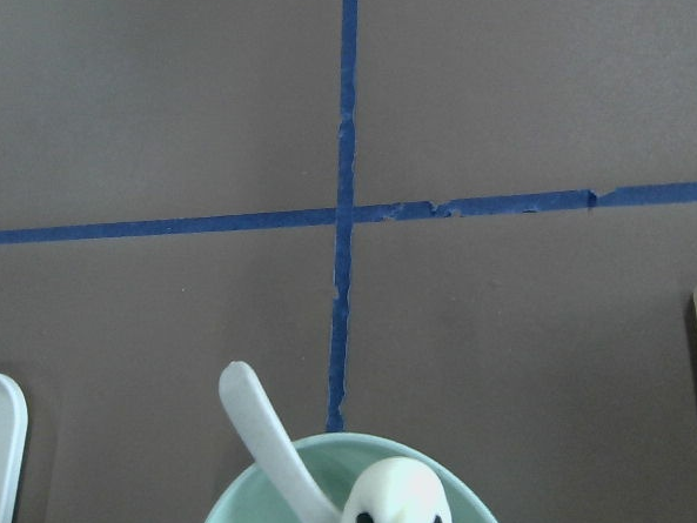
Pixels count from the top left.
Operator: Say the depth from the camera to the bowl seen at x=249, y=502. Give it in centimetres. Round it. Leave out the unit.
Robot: 23
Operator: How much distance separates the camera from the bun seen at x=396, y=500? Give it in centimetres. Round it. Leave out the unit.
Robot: 18
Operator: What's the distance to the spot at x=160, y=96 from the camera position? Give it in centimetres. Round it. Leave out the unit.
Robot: 37
